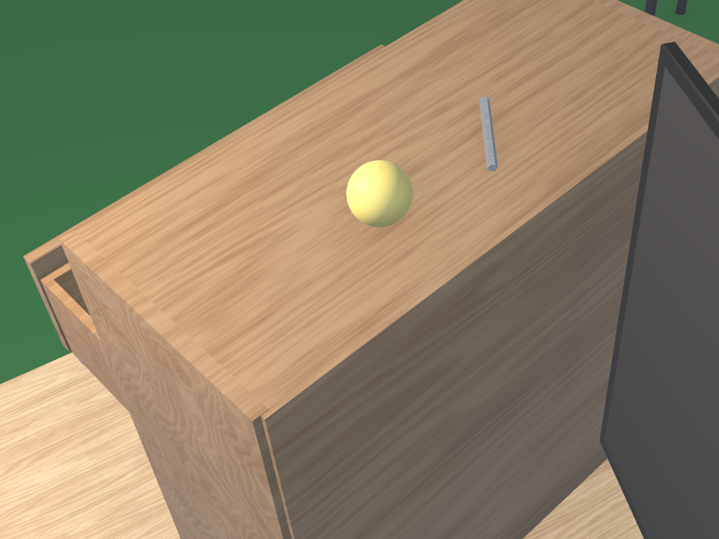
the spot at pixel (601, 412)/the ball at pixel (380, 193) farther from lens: The spot at pixel (601, 412).
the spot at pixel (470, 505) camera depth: 784 mm.
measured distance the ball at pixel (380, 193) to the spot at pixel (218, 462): 196 mm.
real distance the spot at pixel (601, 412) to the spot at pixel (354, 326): 386 mm.
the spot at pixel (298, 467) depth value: 577 mm.
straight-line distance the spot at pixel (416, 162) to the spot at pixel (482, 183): 48 mm.
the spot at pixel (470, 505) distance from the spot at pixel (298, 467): 249 mm.
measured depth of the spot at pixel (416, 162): 661 mm.
